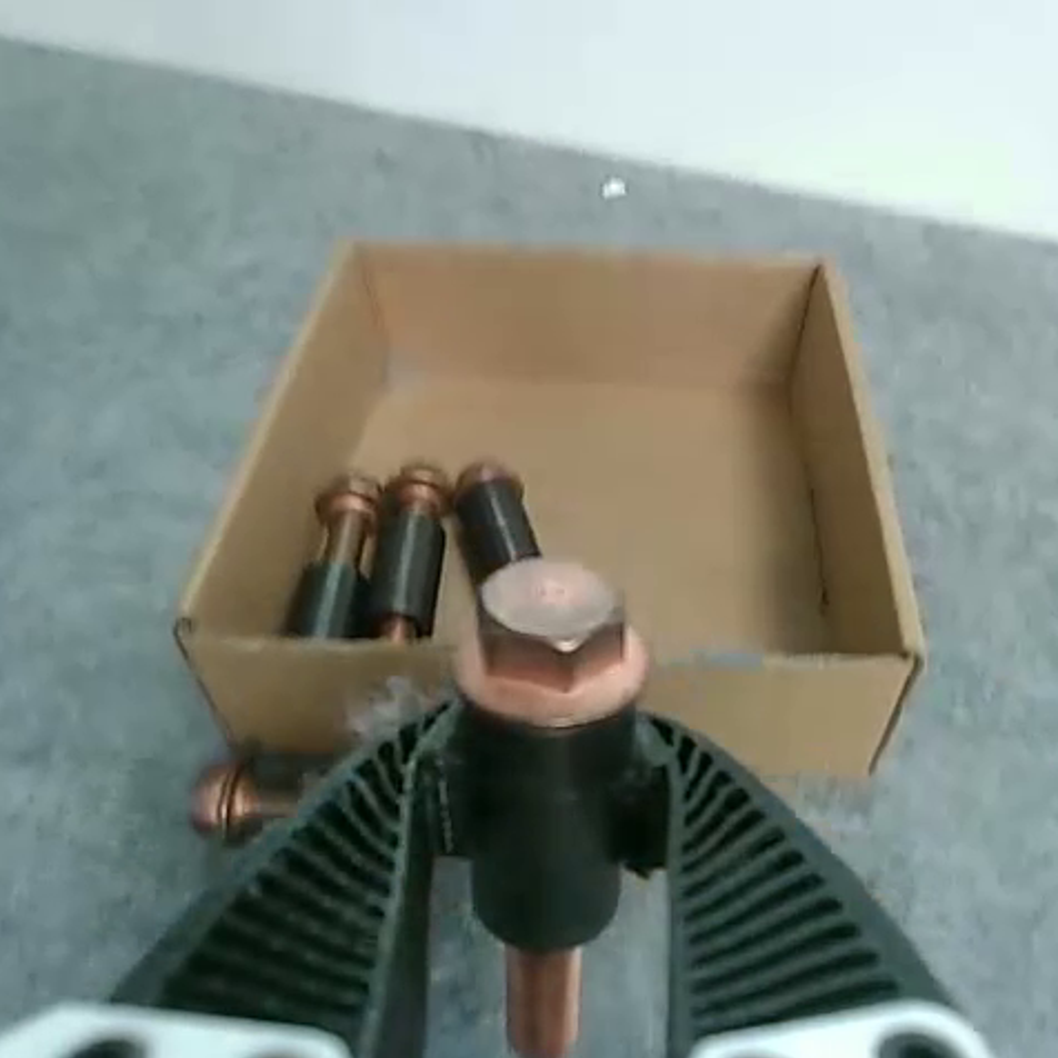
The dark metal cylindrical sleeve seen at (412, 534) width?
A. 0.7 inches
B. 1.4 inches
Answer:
A
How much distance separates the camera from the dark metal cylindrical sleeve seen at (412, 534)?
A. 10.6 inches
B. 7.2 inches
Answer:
A
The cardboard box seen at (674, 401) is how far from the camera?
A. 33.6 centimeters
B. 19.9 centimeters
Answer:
A
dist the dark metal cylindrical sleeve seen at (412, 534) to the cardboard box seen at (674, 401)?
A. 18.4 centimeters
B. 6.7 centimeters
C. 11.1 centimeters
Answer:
C
